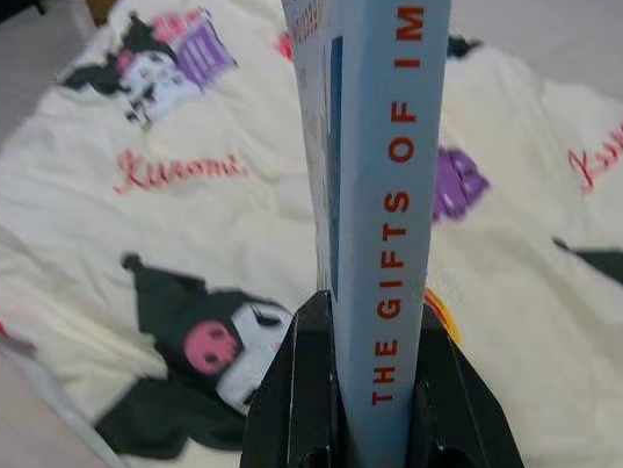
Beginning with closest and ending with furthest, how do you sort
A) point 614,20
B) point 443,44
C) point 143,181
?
point 443,44 → point 143,181 → point 614,20

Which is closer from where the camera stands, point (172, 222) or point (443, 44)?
point (443, 44)

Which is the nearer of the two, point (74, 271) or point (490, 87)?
point (74, 271)

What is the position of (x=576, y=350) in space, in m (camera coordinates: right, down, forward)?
(0.198, 0.087, 0.355)

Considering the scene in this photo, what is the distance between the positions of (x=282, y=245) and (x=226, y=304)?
2.93 inches

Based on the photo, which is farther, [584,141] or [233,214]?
[584,141]

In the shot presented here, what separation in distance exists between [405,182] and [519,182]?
450 millimetres

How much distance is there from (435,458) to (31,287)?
1.406 feet

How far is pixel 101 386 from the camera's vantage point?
0.361m

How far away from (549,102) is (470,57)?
10.3 centimetres

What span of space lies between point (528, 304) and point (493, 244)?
6.3 centimetres

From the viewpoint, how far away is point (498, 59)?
562mm

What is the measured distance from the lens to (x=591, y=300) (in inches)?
15.02

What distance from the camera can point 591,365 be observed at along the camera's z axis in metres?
0.347

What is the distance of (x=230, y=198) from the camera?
0.464 meters

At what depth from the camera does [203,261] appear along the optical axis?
16.23 inches

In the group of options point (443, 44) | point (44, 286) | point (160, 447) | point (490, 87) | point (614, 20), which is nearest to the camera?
point (443, 44)

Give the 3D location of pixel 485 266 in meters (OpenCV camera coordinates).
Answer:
(0.147, 0.028, 0.404)

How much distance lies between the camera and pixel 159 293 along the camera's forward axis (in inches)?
15.46

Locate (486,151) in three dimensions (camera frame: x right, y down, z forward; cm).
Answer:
(17.8, -8.3, 48.9)

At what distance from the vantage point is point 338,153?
6.5 cm

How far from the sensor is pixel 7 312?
395 mm

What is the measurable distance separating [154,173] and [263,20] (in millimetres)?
300
